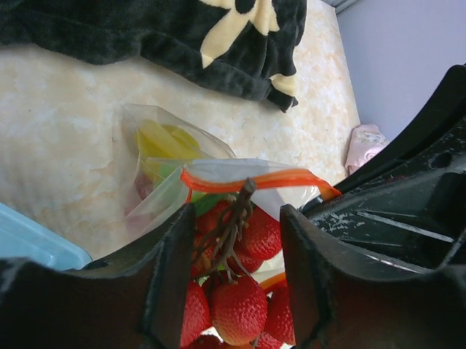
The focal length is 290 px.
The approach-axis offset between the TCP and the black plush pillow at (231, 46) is 260 mm.
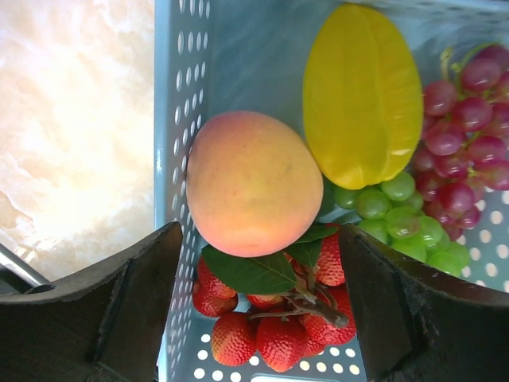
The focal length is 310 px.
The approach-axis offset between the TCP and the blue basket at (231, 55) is 102 mm.
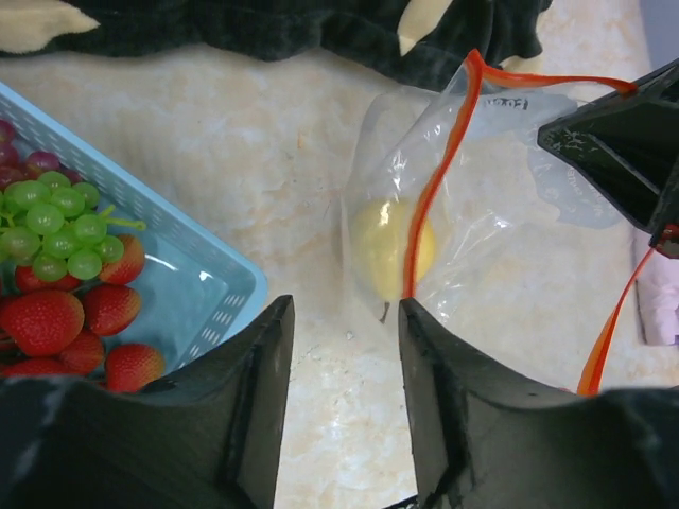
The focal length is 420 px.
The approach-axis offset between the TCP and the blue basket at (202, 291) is 111 mm.
